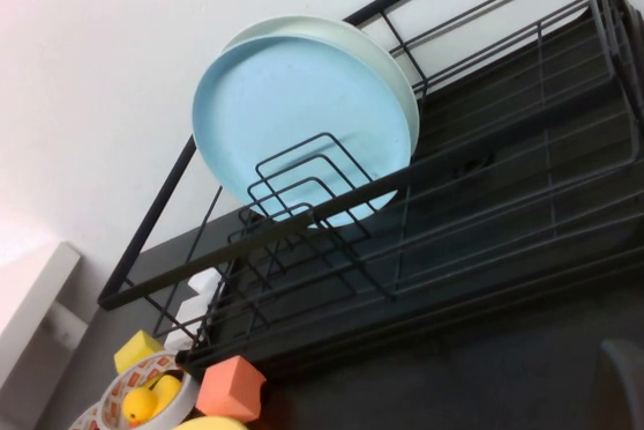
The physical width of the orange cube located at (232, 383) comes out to 4.6 centimetres.
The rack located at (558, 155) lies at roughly 54.0 centimetres from the camera.
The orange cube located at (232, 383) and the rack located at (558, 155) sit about 30.7 centimetres from each other.
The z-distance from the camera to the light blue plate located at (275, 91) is 58.3 centimetres.
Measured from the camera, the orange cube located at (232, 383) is 54.5 centimetres away.
